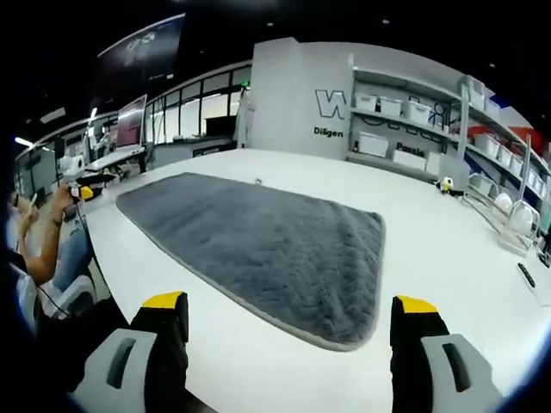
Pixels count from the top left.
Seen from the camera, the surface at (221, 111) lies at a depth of 3.64 m.
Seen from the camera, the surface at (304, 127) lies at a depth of 2.65 m.
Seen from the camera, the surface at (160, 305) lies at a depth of 0.07 m.
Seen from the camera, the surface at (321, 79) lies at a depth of 2.22 m.
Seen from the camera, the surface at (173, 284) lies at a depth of 0.19 m.
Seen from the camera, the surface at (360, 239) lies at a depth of 0.29 m.
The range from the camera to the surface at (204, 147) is 2.33 m.
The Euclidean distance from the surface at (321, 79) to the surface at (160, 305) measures 3.10 m.
